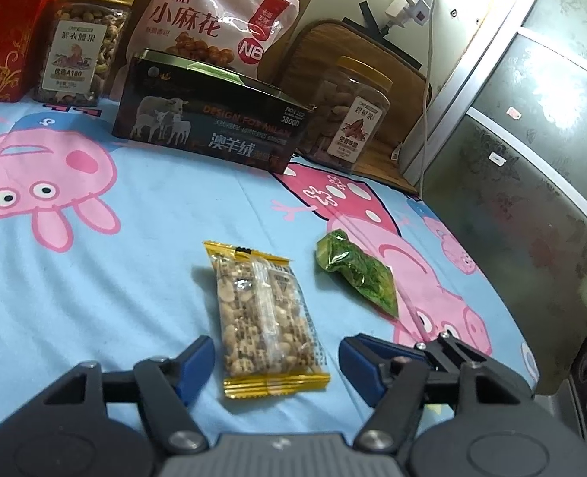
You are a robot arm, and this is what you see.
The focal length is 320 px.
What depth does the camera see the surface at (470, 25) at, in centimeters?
56.4 centimeters

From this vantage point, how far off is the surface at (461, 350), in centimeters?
18.4 centimeters

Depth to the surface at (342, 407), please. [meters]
0.164 meters

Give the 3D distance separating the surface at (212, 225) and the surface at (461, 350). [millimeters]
198 millimeters

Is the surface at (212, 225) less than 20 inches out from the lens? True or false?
true

